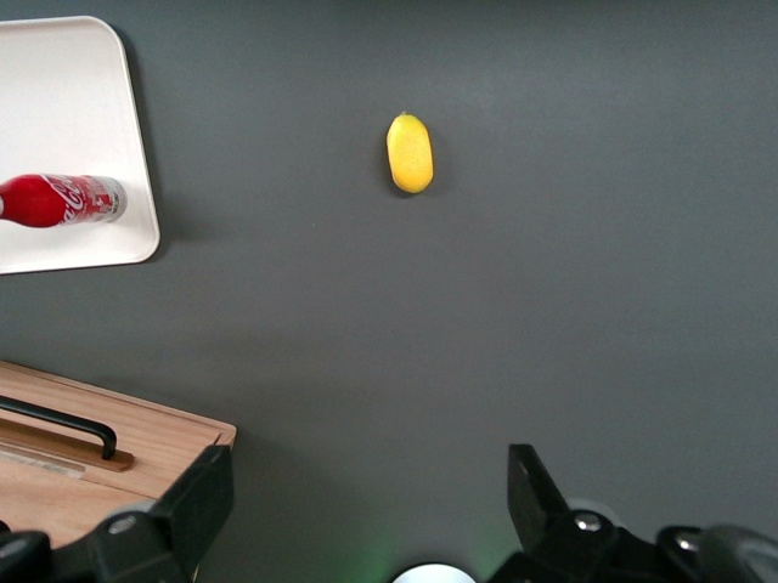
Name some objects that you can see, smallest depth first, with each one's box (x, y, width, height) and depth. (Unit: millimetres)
- wooden box: [0, 362, 236, 186]; 394 mm
- red Coca-Cola bottle: [0, 175, 126, 52]; 397 mm
- yellow mango: [387, 113, 47, 81]; 495 mm
- white tray: [0, 17, 159, 256]; 511 mm

